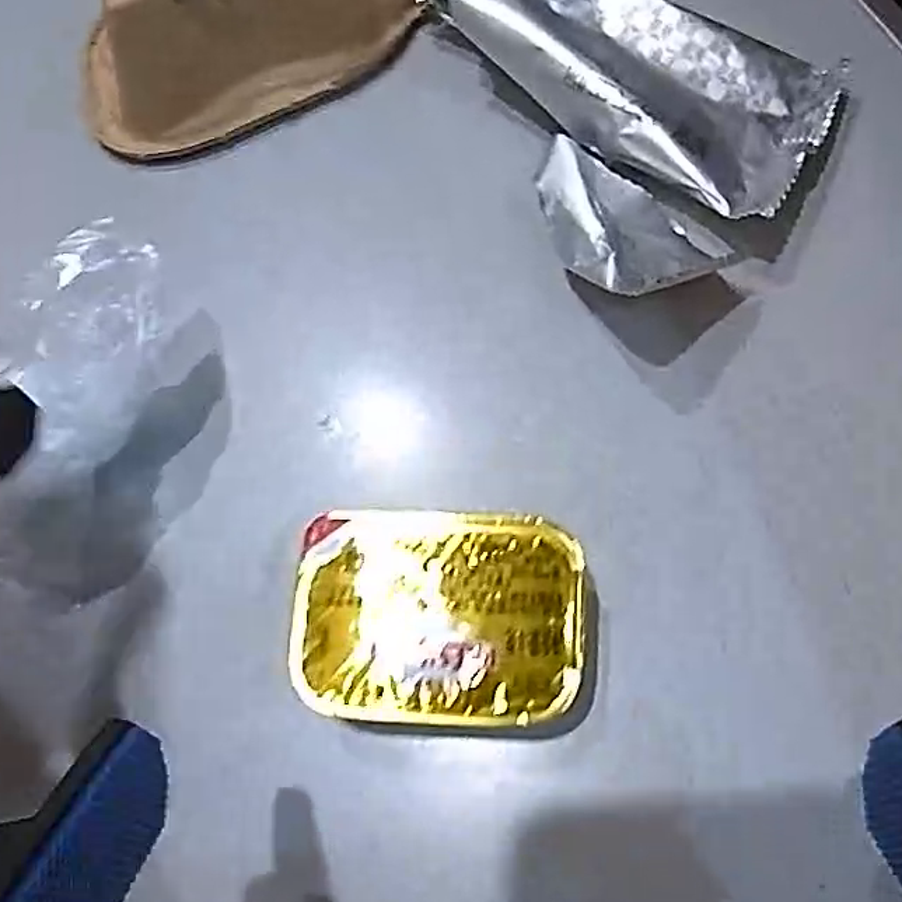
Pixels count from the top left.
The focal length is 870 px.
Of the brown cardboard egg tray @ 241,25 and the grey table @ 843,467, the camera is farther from the brown cardboard egg tray.
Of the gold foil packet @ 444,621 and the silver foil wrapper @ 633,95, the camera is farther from the silver foil wrapper.
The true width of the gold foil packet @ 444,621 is 5.1cm.
